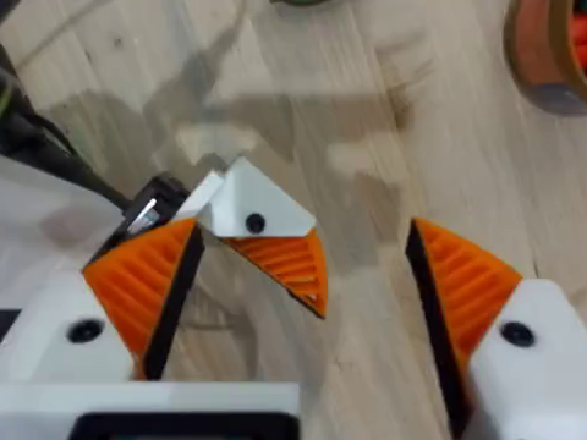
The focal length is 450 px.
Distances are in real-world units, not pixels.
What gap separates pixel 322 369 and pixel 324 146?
21.7 cm

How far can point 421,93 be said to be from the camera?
39.5 cm

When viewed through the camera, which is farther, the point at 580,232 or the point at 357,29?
the point at 580,232

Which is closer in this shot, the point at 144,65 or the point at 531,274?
the point at 144,65

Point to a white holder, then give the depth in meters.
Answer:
(252, 209), 0.236 meters

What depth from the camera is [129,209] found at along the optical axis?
210mm

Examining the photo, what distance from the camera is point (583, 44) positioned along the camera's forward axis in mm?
334

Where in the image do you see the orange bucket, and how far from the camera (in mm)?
(533,73), 355 mm

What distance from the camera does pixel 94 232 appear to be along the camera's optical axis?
202 millimetres

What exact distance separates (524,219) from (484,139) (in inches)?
3.34

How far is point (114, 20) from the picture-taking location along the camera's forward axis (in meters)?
0.378

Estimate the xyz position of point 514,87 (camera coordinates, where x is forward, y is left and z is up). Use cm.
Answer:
(39.6, -19.6, 11.8)

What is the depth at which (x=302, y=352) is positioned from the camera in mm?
437

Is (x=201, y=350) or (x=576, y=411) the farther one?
(x=201, y=350)

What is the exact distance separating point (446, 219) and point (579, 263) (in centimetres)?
13.8

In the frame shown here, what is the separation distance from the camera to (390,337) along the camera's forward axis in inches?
17.17

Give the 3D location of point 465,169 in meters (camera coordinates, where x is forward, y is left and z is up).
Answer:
(0.408, -0.157, 0.047)

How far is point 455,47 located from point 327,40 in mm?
113

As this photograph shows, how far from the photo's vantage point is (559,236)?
422 mm
